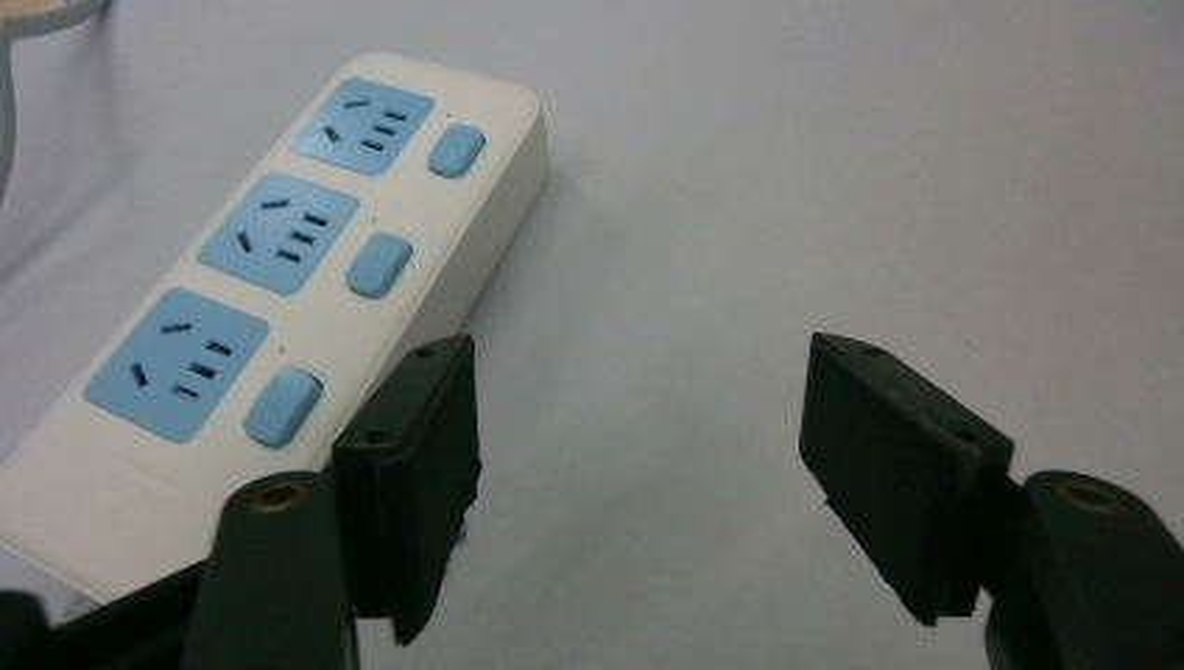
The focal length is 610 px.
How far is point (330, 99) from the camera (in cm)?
18.8
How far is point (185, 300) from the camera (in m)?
0.16
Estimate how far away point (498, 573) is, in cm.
14.9
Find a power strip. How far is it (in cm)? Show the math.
Location: (291, 266)
Edges: (70, 584), (497, 82)
Span in pixels = √((497 − 70)² + (584 − 82)²) = 659 px
Physical span ≈ 16.4 cm
Distance from the camera = focal length × physical span ÷ span in pixels = 610 × 16.4 ÷ 659 = 15.2 cm
